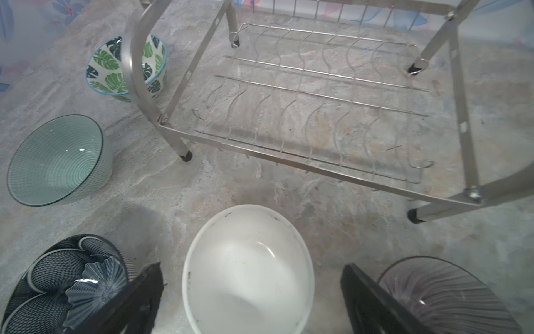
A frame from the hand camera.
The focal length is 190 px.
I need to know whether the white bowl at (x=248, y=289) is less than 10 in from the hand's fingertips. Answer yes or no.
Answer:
yes
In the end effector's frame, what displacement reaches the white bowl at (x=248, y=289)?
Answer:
0.1 in left, 4.9 in down, 2.8 in forward
